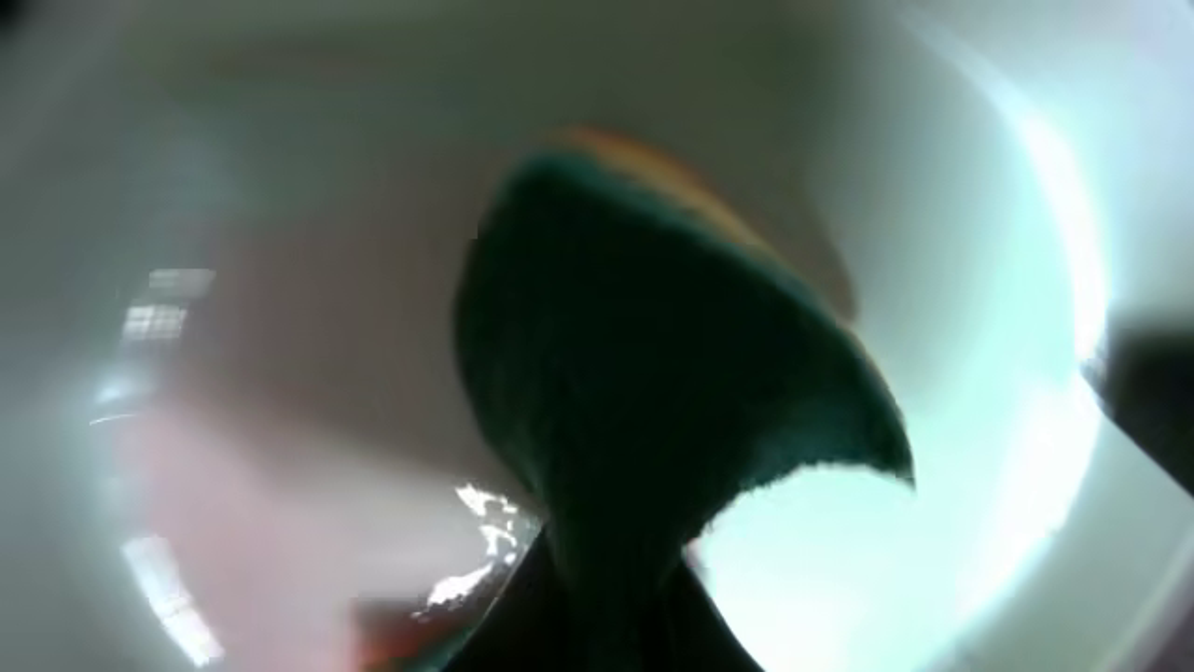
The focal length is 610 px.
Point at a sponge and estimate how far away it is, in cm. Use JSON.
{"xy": [652, 374], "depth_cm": 8.3}
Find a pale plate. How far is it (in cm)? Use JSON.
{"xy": [987, 391], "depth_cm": 10.2}
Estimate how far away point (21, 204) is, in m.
0.077
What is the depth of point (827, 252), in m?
0.090
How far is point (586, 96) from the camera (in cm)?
7.7
